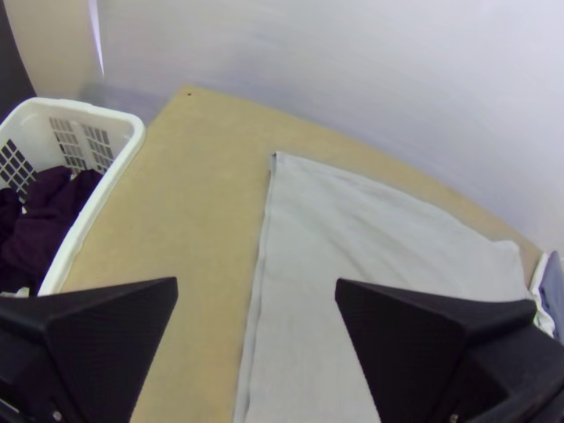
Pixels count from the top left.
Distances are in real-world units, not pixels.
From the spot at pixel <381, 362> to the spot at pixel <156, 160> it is 38.7cm.
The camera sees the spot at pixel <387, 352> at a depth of 7.1cm.
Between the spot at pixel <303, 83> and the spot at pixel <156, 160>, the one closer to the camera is the spot at pixel <156, 160>.
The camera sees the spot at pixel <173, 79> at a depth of 60.3cm.
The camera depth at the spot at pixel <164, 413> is 21.5cm.
